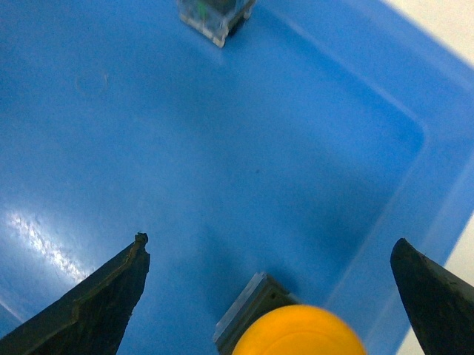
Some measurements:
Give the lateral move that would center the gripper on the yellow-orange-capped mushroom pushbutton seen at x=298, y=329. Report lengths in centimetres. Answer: 0.6cm to the right.
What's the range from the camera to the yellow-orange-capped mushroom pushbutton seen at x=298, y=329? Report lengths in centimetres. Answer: Close to 7.8cm.
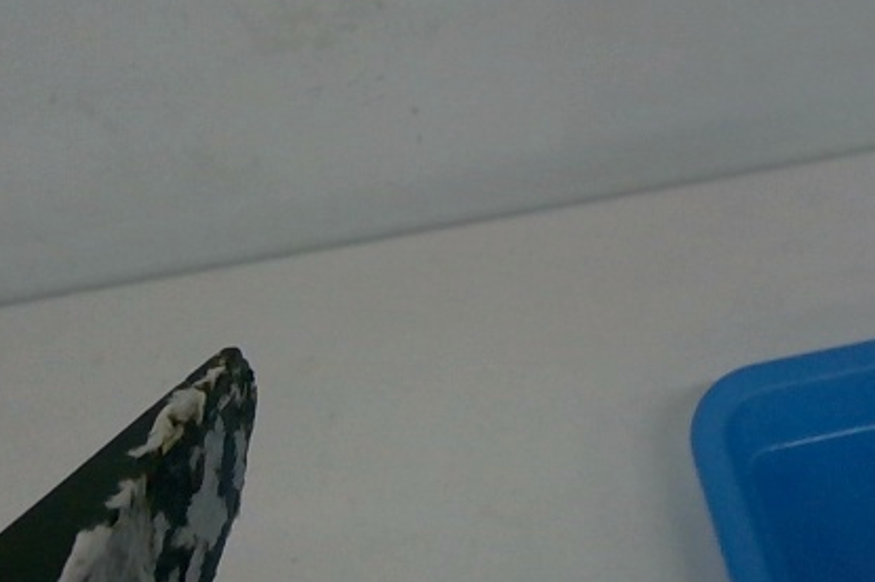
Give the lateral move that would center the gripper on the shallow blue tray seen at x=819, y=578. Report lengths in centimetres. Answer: 9.6cm to the right.
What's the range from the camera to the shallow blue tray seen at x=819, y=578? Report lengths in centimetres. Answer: Close to 31.3cm.
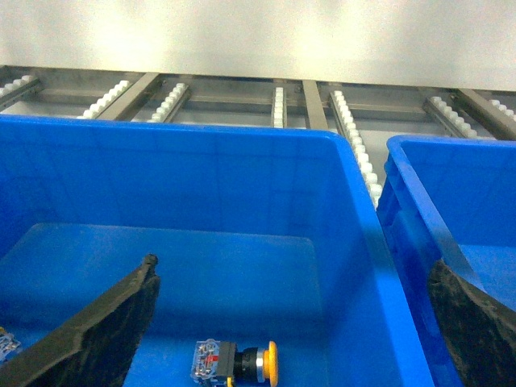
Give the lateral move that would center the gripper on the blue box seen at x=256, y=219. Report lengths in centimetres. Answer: 2.4cm to the left.
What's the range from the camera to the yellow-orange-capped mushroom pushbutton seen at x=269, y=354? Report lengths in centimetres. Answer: Close to 29.6cm.
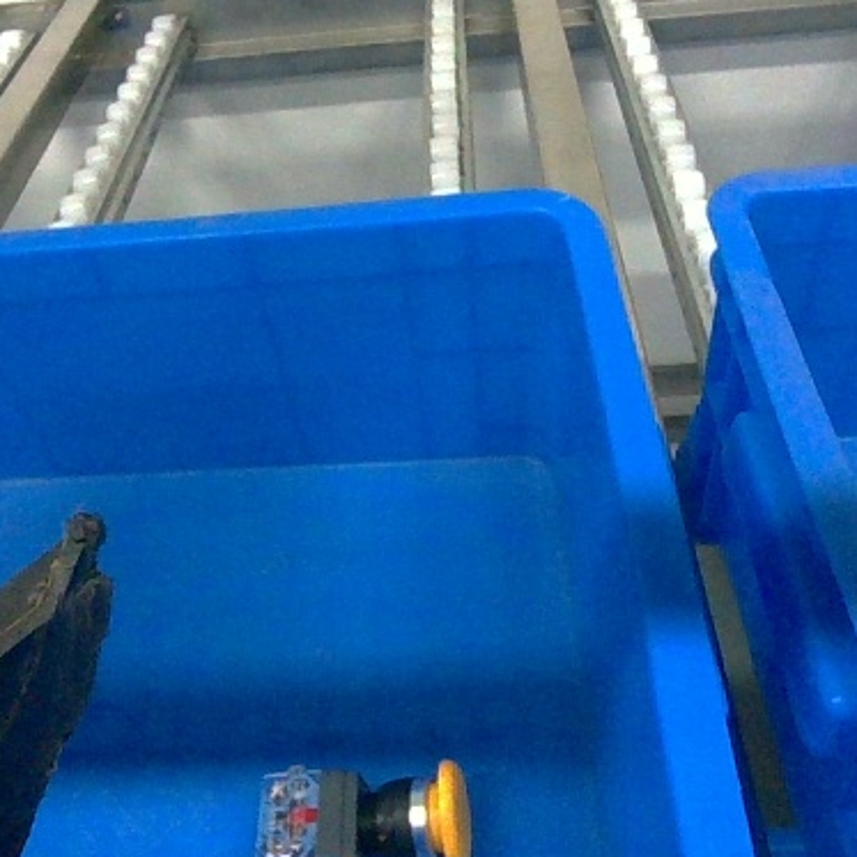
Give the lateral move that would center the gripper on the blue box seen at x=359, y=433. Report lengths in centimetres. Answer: 3.5cm to the left.
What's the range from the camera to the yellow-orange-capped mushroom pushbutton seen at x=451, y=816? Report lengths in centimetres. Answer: Close to 33.9cm.
